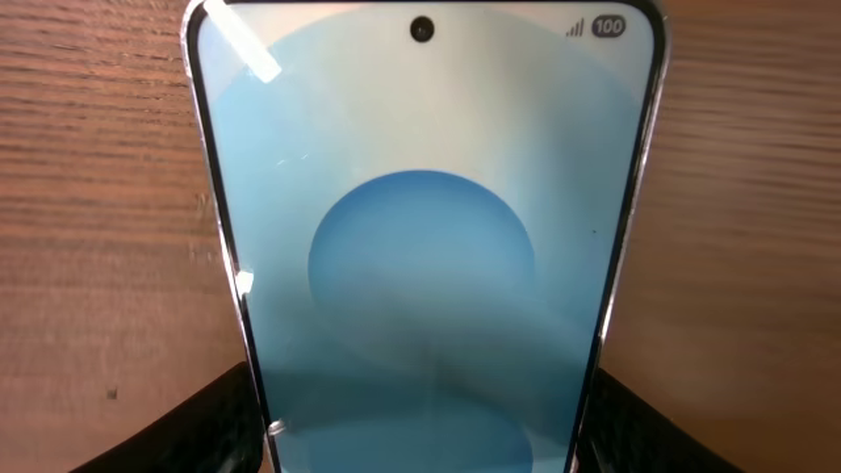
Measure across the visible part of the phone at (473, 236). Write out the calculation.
True size ≈ 6.9 cm
Endpoints: (221, 236), (624, 236)
Size in the image = 624 - 221 = 403 px
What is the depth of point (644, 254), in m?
0.113
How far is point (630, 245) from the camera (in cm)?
11.2
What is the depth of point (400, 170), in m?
0.069
